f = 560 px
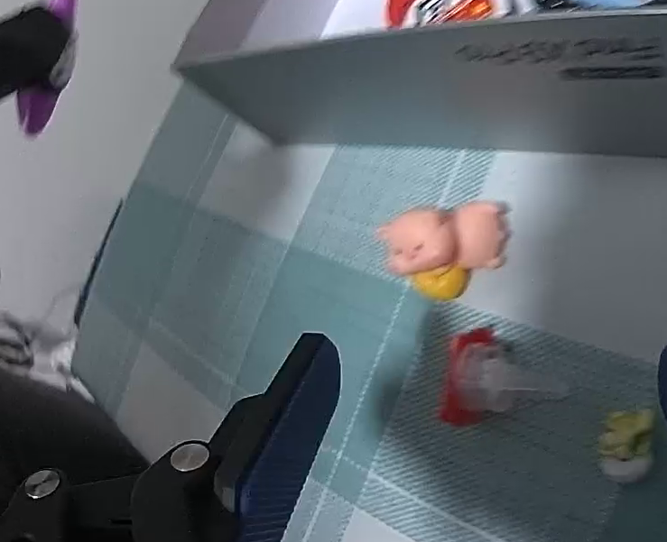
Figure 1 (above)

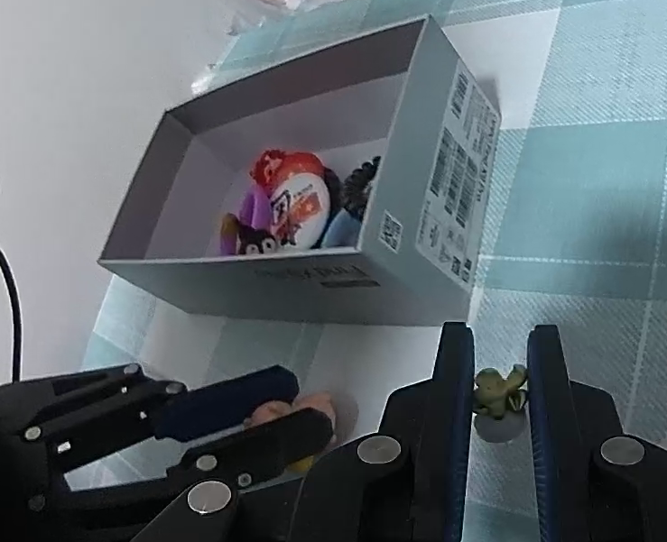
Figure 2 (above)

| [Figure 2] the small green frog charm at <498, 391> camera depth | 11.3cm |
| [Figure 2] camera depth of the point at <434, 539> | 6.8cm |
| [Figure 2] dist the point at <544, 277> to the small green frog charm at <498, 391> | 8.1cm |
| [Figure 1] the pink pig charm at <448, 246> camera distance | 15.3cm |
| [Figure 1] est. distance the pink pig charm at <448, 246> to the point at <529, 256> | 2.4cm |
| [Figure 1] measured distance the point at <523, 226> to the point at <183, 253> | 16.5cm |
